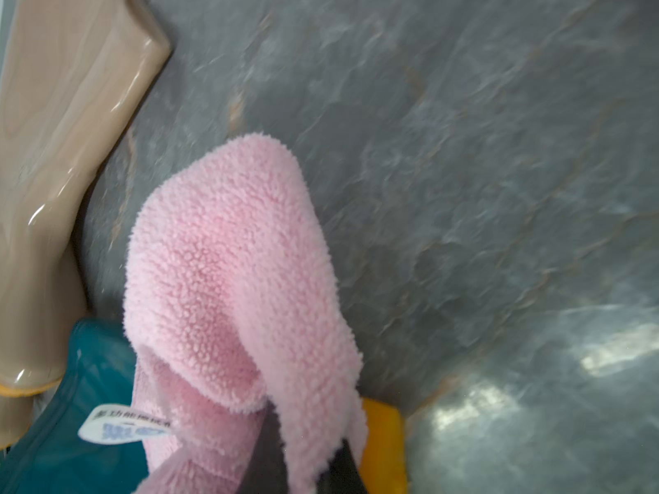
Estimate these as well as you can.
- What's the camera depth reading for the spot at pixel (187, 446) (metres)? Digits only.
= 0.076
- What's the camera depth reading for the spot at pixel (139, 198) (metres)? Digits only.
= 0.207
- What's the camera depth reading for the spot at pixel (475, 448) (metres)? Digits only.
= 0.122
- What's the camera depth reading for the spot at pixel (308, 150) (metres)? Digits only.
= 0.140
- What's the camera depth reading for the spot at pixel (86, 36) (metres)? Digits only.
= 0.187
